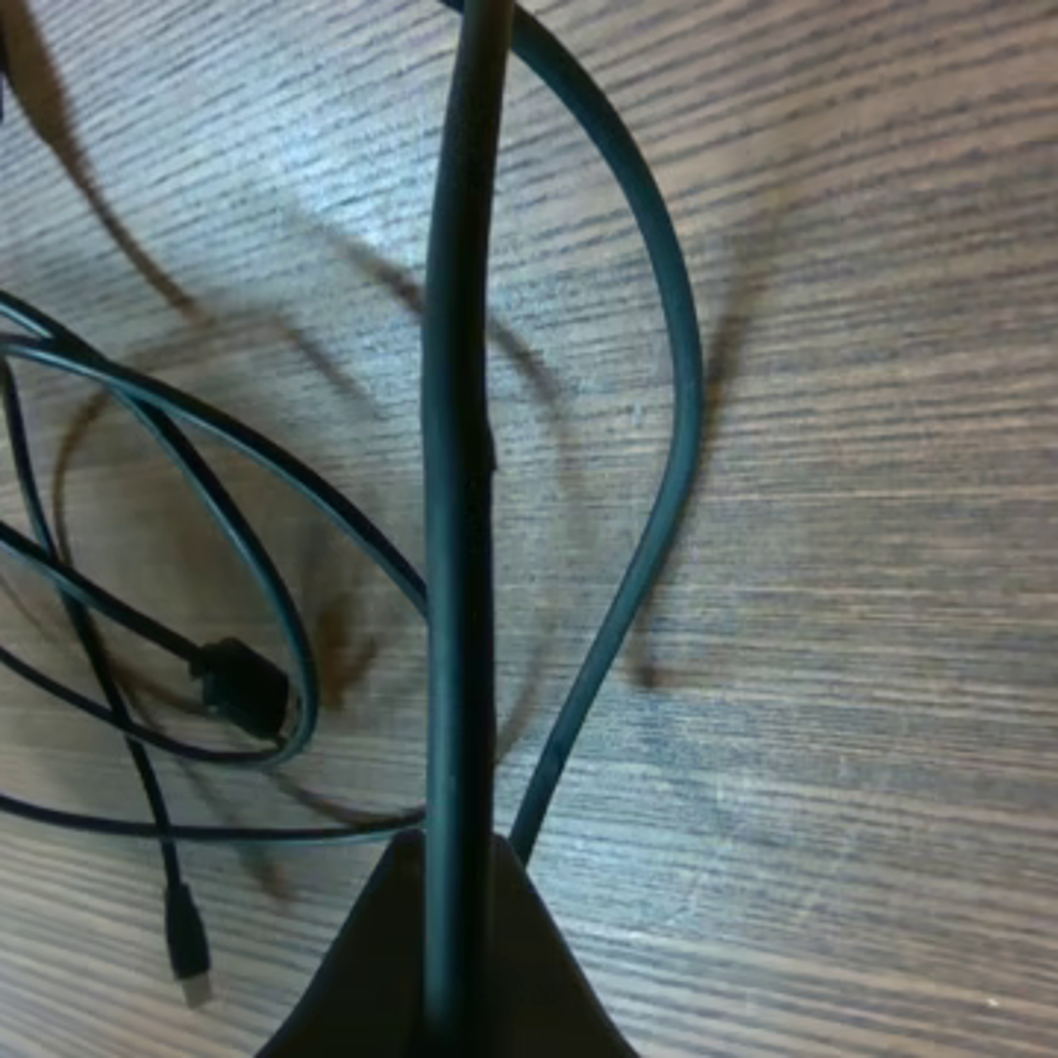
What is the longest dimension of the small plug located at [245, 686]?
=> My estimate is 2.3 cm.
